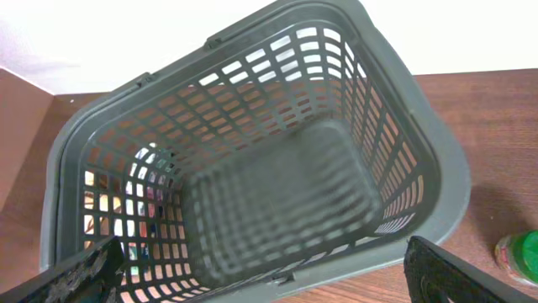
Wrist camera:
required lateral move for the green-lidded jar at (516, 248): Right.
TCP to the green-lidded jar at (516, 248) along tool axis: 187mm.
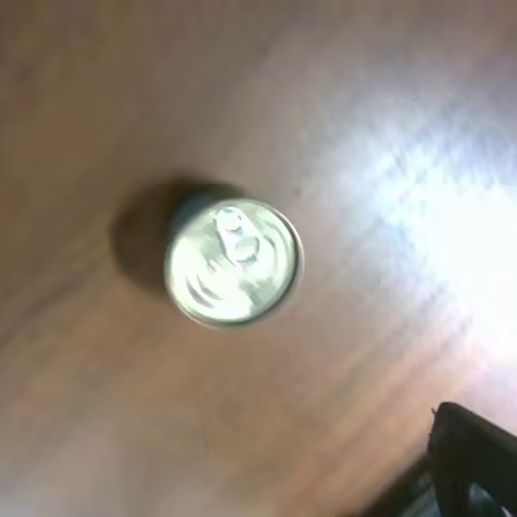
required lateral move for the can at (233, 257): Right.
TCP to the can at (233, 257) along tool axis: 159mm.
